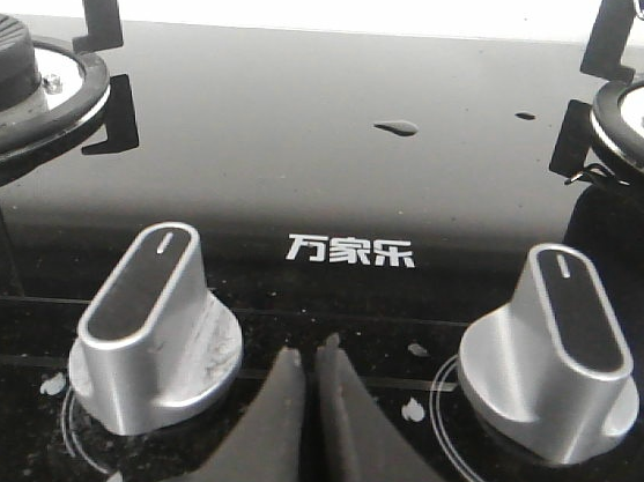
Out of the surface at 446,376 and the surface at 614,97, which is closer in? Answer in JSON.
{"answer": "surface at 446,376"}
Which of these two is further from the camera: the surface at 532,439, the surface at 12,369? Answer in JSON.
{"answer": "surface at 12,369"}
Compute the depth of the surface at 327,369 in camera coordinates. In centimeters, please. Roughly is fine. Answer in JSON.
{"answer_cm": 10}
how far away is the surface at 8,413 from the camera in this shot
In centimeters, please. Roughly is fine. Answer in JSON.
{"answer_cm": 15}
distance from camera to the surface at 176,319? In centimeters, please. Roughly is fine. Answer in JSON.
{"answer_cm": 13}
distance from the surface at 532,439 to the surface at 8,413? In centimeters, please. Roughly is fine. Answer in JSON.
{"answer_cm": 13}
